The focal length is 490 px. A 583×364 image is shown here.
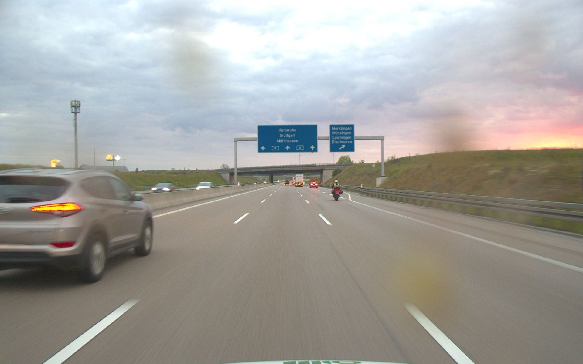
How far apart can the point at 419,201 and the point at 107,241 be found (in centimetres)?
2906

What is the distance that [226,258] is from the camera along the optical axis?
9655 mm

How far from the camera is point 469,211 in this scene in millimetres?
24741

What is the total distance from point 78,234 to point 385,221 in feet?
47.2

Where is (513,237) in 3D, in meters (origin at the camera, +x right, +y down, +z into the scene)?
(6.31, 1.61, 14.26)

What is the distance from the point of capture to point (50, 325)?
5148 mm

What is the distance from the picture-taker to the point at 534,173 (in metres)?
29.4

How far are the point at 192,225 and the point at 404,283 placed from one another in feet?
34.5

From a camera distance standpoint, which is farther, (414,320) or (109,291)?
(109,291)

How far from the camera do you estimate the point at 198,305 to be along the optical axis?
608 centimetres

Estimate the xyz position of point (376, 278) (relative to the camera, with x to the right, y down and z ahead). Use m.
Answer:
(1.29, 1.51, 7.87)

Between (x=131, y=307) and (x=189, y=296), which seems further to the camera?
(x=189, y=296)

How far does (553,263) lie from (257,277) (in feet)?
19.0

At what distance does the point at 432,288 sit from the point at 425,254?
132 inches

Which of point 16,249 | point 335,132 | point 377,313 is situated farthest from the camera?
point 335,132

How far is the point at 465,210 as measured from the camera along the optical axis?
2530 centimetres

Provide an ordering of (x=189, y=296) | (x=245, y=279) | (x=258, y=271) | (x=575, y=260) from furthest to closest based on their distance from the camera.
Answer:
1. (x=575, y=260)
2. (x=258, y=271)
3. (x=245, y=279)
4. (x=189, y=296)

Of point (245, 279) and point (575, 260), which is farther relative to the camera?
point (575, 260)

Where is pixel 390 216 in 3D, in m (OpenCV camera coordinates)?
(4.35, 1.63, 22.57)

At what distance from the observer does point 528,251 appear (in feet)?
36.5

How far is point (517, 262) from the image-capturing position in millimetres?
9701

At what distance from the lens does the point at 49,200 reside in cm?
617

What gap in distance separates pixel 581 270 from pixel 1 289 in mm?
8983
